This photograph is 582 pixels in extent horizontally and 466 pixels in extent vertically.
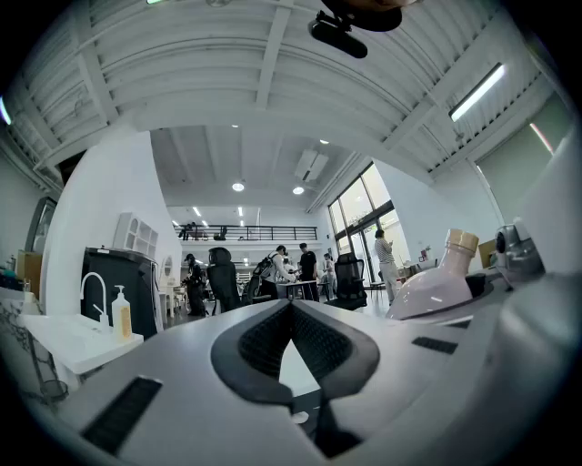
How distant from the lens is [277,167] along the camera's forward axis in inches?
241.11

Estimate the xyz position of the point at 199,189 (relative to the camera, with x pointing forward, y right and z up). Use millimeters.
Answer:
(6197, -4728, 2229)

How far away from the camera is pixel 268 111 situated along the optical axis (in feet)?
3.768

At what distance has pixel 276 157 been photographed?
18.157 feet

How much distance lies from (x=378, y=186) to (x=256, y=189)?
592.5 centimetres

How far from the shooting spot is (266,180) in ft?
22.593

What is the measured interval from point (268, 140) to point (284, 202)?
136.63 inches

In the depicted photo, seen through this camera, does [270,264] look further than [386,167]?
No

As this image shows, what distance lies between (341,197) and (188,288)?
24.074 ft

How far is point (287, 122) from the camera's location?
1253 mm

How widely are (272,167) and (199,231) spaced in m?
4.754

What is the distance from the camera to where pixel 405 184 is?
3.122m

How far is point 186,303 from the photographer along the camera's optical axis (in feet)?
10.374

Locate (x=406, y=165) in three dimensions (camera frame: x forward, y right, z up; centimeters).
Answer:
(200.9, 223.0, 129.7)

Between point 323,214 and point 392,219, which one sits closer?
point 392,219

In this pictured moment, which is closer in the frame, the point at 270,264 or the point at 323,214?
the point at 270,264

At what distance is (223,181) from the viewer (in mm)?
6525
